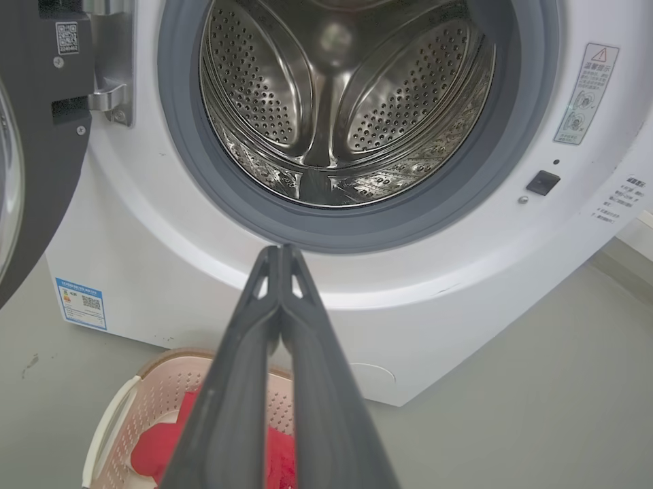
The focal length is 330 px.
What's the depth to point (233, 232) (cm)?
39.5 cm from the camera.

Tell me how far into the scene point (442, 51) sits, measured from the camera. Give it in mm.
It's 635 mm away.

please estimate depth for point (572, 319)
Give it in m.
Close to 1.091 m.

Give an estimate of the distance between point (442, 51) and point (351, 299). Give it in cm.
I get 50.6 cm.

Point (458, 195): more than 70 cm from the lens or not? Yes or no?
no

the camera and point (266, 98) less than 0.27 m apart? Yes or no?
no

